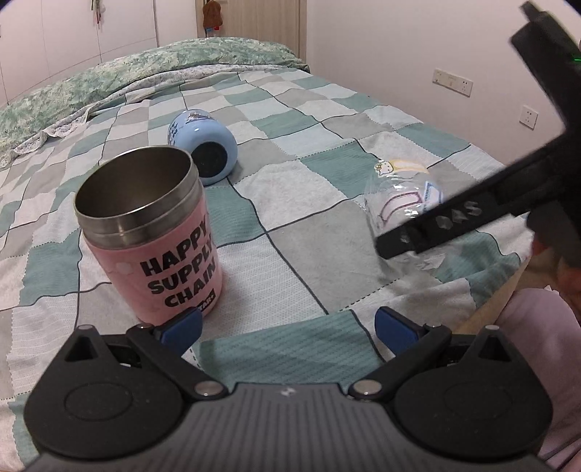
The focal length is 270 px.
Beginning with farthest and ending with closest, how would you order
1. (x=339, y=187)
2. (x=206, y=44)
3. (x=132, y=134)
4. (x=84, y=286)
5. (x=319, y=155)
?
(x=206, y=44) > (x=132, y=134) > (x=319, y=155) > (x=339, y=187) > (x=84, y=286)

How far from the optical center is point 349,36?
4.951 ft

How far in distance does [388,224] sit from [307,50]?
241.7 centimetres

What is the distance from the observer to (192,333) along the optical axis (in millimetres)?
126

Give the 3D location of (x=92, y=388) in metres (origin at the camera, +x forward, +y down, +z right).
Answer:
(0.047, 0.037, -0.049)

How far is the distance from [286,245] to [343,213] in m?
0.072

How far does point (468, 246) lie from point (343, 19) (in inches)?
80.45

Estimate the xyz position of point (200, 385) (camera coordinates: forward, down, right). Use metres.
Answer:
(0.061, 0.037, -0.023)

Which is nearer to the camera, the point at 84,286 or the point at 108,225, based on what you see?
the point at 108,225

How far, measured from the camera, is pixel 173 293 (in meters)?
0.149

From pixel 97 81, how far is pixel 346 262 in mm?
975

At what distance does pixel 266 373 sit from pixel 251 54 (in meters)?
1.028

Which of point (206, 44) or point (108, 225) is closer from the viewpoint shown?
point (108, 225)

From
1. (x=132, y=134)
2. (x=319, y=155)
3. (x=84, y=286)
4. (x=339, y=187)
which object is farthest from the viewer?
(x=132, y=134)

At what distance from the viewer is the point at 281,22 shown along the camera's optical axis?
5.471 feet

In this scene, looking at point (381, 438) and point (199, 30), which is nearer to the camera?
point (381, 438)

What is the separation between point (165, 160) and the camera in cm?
15.7

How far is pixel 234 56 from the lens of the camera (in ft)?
2.567

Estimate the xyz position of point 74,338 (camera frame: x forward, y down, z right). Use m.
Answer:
(0.070, 0.035, -0.077)

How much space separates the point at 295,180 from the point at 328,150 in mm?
93

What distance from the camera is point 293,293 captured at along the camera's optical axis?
0.203 m

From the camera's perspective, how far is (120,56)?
4.233ft

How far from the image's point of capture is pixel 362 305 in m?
0.191
